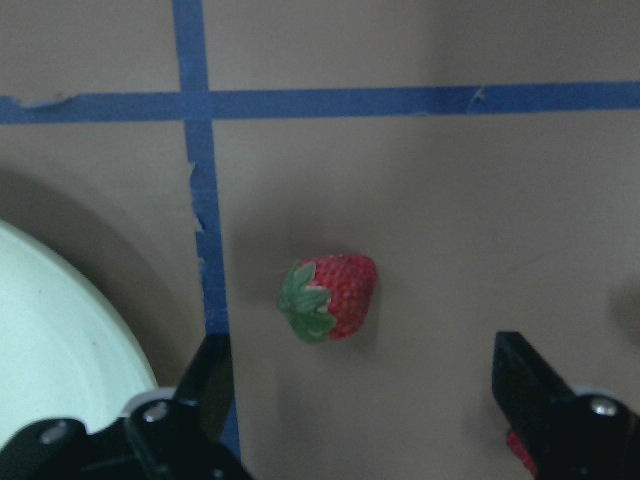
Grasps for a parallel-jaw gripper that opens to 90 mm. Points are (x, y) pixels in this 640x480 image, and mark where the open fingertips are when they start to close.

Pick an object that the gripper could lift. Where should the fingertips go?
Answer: [[328, 226], [330, 344]]

